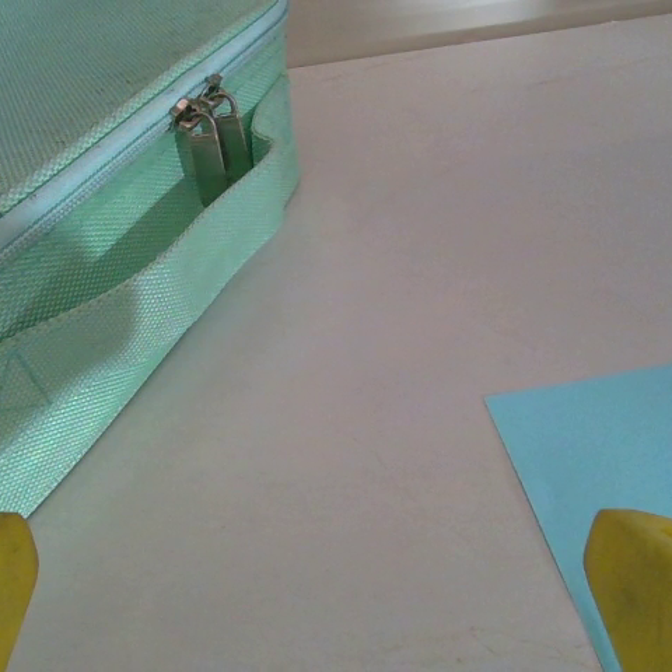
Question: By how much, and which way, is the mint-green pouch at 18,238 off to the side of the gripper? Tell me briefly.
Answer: Maybe 7.0 centimetres left.

